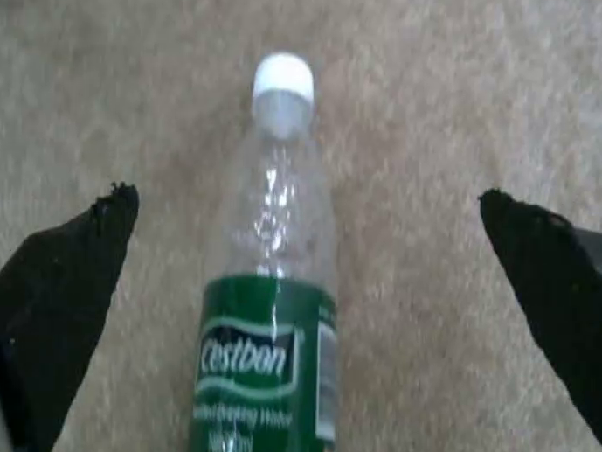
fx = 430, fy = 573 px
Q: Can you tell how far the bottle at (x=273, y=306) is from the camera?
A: 6.4 in
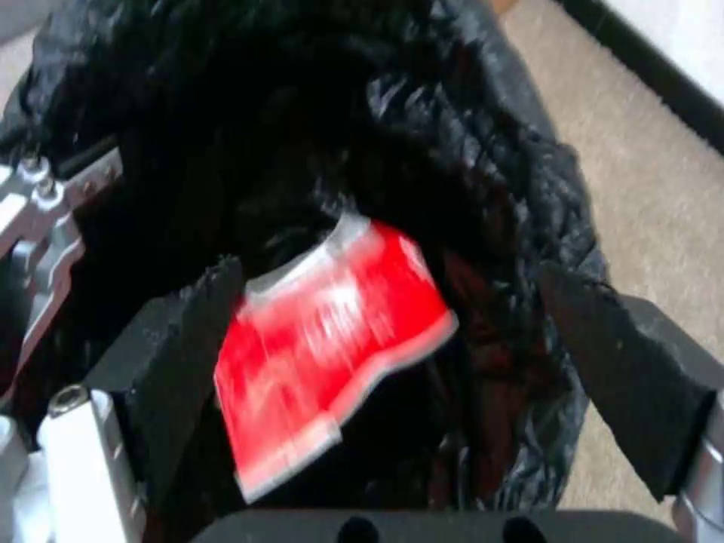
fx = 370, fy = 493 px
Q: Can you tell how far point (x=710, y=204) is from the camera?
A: 25.9 in
